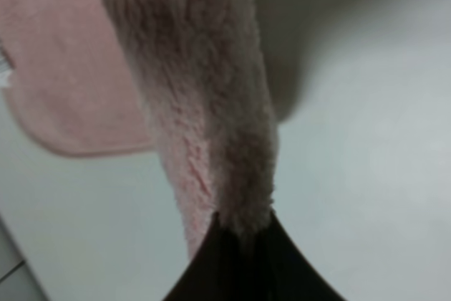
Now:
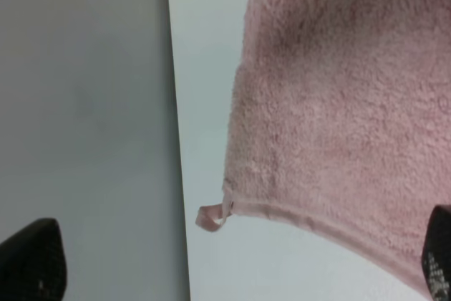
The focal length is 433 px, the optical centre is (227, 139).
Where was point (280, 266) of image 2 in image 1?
[26, 191]
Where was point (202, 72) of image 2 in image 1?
out of view
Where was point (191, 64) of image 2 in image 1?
out of view
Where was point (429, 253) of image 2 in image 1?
on the gripper
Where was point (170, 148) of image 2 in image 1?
out of view
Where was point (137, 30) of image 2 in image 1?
out of view
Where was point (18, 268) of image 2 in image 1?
on the gripper
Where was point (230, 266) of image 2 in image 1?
[8, 205]
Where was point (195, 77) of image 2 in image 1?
out of view
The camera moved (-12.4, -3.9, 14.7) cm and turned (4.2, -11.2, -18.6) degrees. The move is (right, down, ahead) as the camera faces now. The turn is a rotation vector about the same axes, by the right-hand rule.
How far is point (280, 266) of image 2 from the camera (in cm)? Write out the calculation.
In image 1: (26, 191)
Lens distortion: small
Without the rotation = (26, 191) rotated by (-4.2, 11.2, 18.6) degrees = (109, 168)
Parallax in x = 109 - 280 = -171 px
Pixels from centre = 109 - 227 = -118 px
Depth = (focal length · move right - pixels from centre · move ahead) / parallax = (433 · (-12.4) - (-118) · 14.7) / (-171) = (-5369.2 - (-1734.6)) / (-171) = -3634.6 / (-171) = 21.3 cm
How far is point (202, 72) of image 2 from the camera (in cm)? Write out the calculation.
In image 1: out of view, so can't triangulate
Depth ≈ 22.3 cm
